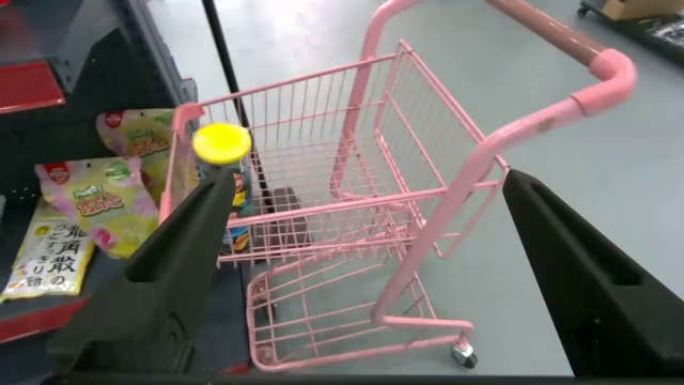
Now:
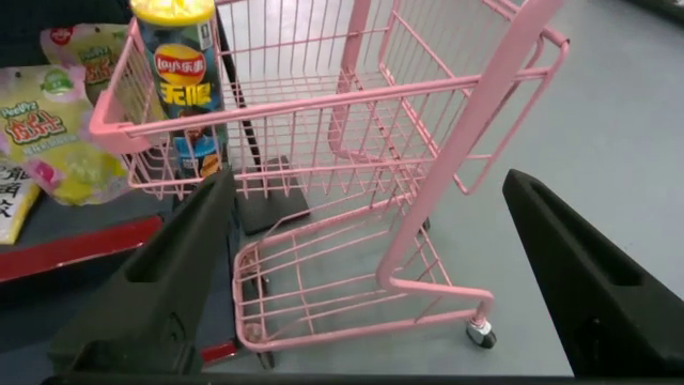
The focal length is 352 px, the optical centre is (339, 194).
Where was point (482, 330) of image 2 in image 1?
[465, 353]
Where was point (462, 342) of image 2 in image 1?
[448, 363]
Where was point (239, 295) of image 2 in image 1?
[253, 322]
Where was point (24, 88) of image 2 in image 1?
[92, 175]
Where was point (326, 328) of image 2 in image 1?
[329, 352]
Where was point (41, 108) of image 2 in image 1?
[105, 190]
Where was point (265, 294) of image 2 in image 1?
[275, 321]
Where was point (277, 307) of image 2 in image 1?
[286, 333]
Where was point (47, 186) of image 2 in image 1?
[104, 246]
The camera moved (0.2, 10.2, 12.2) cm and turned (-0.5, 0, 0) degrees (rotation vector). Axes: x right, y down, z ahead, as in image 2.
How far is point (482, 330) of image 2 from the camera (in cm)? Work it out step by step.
In image 1: (465, 353)
Lens distortion: small
Corrected for the turn = (465, 353) rotated by (0.5, 0, 0) degrees = (465, 349)
Shift in y = 349 - 330 = 19 px
Pixels from centre = 349 - 194 = 155 px
Depth = (focal length * move down - pixels from centre * move ahead) / shift = (352 * 10.2 - 155 * 12.2) / 19 = (3590.4 - 1891) / 19 = 1699.4 / 19 = 89.4 cm
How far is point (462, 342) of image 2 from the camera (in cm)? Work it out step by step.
In image 1: (448, 363)
Lens distortion: small
Corrected for the turn = (448, 363) rotated by (0.5, 0, 0) degrees = (448, 359)
Shift in y = 359 - 342 = 17 px
Pixels from centre = 359 - 194 = 165 px
Depth = (focal length * move down - pixels from centre * move ahead) / shift = (352 * 10.2 - 165 * 12.2) / 17 = (3590.4 - 2013) / 17 = 1577.4 / 17 = 92.8 cm
